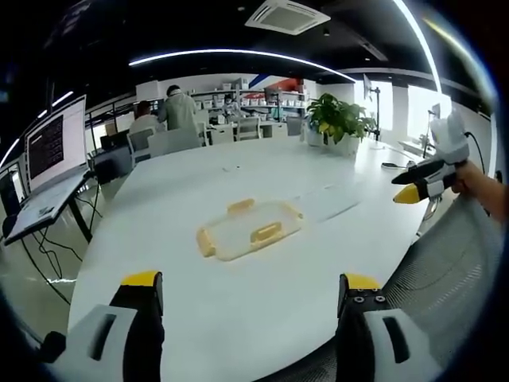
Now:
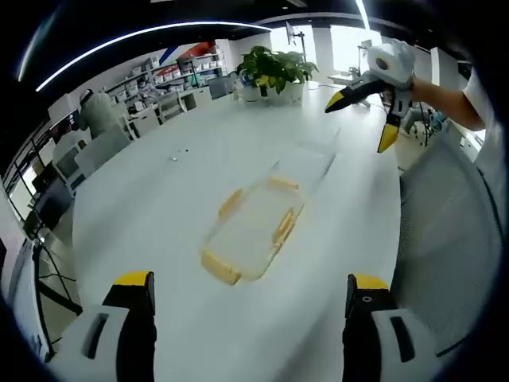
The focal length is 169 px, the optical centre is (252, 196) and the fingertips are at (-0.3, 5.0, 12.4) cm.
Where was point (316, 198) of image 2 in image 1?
[312, 229]
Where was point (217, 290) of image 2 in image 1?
[193, 256]
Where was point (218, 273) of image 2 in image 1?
[202, 246]
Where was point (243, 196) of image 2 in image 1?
[255, 207]
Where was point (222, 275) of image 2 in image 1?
[203, 248]
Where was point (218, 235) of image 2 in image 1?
[220, 224]
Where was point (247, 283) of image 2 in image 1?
[216, 261]
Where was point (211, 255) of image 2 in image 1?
[206, 234]
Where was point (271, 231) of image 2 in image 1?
[251, 232]
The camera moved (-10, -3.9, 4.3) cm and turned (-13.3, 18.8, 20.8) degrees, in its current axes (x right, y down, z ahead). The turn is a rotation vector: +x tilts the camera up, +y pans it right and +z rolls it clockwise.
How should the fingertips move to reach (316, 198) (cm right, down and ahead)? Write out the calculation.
In image 1: (312, 229)
Lens distortion: small
Without the rotation = (312, 229) rotated by (13.3, -18.8, -20.8) degrees = (255, 177)
Parallax in x = 255 - 316 = -61 px
Pixels from centre = 255 - 252 = 3 px
Depth = (focal length · move right - pixels from centre · move ahead) / parallax = (169 · (-10) - 3 · 4.3) / (-61) = (-1690 - 12.9) / (-61) = -1702.9 / (-61) = 27.9 cm
Right of the camera ≈ 11.2 cm
Down from the camera ≈ 0.3 cm
From the fingertips = (right, down, depth) - fingertips = (11.2, 0.3, 27.9) - (-0.3, 5.0, 12.4) = (11.5, -4.7, 15.5) cm
Is that point where the fingertips would close? no
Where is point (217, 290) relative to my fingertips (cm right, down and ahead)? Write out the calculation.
In image 1: (193, 256)
Lens distortion: large, but it has little effect on this depth
Without the rotation = (193, 256) rotated by (13.3, -18.8, -20.8) degrees = (151, 250)
Parallax in x = 151 - 217 = -66 px
Pixels from centre = 151 - 252 = -101 px
Depth = (focal length · move right - pixels from centre · move ahead) / parallax = (169 · (-10) - (-101) · 4.3) / (-66) = (-1690 - (-434.3)) / (-66) = -1255.7 / (-66) = 19.0 cm
Right of the camera ≈ -4.6 cm
Down from the camera ≈ 12.1 cm
From the fingertips = (right, down, depth) - fingertips = (-4.6, 12.1, 19.0) - (-0.3, 5.0, 12.4) = (-4.3, 7.1, 6.6) cm
Is that point where the fingertips would close? no
